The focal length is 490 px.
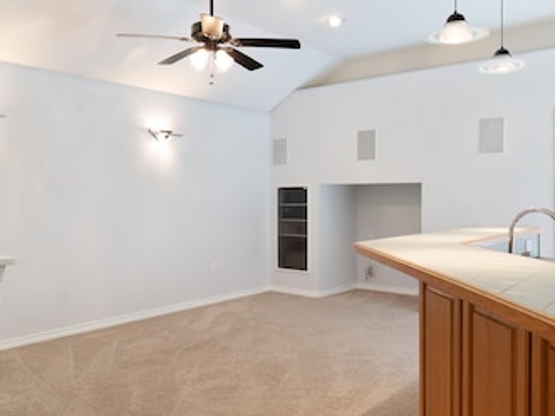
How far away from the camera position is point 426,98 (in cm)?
598

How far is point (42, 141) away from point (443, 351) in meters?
4.47

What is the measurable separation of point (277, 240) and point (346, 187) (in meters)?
1.32

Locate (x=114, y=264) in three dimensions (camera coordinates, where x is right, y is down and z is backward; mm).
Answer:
(-1804, 617, -5633)

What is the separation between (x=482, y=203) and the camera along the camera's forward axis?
5.58 metres

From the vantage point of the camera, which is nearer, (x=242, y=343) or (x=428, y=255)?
(x=428, y=255)

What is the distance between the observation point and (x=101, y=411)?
337 centimetres

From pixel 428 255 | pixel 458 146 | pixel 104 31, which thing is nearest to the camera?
pixel 428 255

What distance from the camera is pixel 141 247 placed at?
19.3ft

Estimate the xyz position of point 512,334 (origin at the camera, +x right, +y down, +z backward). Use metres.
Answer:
(0.69, 0.37, -1.44)

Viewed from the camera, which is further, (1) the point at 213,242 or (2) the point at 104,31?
(1) the point at 213,242

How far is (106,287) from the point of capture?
5548mm

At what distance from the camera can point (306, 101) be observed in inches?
279

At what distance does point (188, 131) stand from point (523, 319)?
18.5ft

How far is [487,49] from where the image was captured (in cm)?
563

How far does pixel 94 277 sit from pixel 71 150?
4.53 ft

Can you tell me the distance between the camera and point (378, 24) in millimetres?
5341

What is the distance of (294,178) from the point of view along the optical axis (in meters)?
7.26

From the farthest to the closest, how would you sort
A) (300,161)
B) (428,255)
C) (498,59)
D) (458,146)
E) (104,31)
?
(300,161)
(458,146)
(104,31)
(498,59)
(428,255)

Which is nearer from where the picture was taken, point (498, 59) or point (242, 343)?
point (498, 59)

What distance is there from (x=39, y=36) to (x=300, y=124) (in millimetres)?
3636

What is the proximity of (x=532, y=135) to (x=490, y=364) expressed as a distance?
4.39m

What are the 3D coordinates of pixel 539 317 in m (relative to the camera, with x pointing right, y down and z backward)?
(0.58, 0.24, -1.08)
